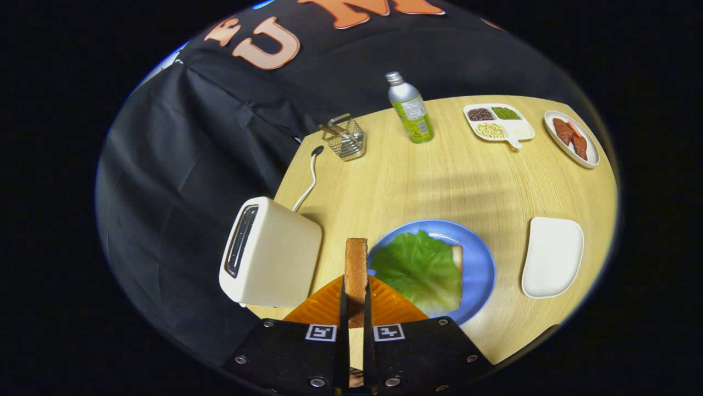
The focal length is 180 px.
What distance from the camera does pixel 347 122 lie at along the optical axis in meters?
0.438

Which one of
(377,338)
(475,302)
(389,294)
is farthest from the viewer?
(475,302)

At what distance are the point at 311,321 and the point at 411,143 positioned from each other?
43.5 centimetres

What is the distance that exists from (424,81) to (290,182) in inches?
24.23

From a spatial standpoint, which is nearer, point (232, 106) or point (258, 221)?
point (258, 221)

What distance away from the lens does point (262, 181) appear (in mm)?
942

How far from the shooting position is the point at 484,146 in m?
0.289

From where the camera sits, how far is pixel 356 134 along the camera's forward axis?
44.7 centimetres

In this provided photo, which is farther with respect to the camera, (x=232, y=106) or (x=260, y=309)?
(x=232, y=106)

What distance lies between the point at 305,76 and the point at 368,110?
0.328 metres

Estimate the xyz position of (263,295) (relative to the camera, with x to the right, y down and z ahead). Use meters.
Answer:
(-0.156, 0.174, 0.236)

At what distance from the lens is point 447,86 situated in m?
0.407

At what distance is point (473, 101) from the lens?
1.157ft

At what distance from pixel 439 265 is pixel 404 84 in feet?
1.173

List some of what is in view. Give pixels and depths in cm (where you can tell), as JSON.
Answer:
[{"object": "round blue plate", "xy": [483, 258], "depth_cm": 19.5}, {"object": "cream toaster", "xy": [274, 258], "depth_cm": 26.9}, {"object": "bread slice", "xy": [457, 258], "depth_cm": 21.6}, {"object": "smooth white tray", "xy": [552, 256]}, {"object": "toast slice", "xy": [356, 269], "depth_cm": 13.2}]

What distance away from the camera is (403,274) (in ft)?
0.801

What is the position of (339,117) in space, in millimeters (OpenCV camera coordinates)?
(-47, -273, 440)

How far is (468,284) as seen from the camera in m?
0.197
